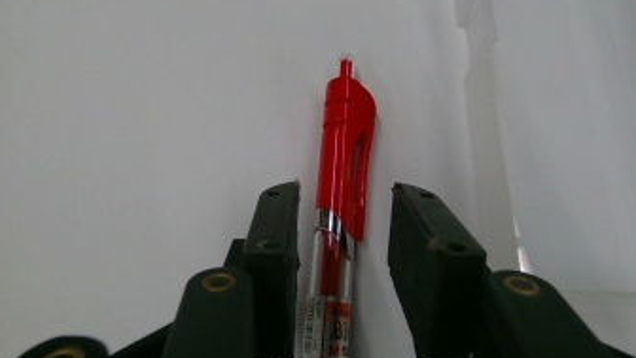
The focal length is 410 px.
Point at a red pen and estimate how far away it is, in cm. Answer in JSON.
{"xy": [351, 114], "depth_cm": 12.6}
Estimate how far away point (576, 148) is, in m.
0.130
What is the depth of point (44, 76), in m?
0.147
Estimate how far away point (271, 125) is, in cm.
13.7
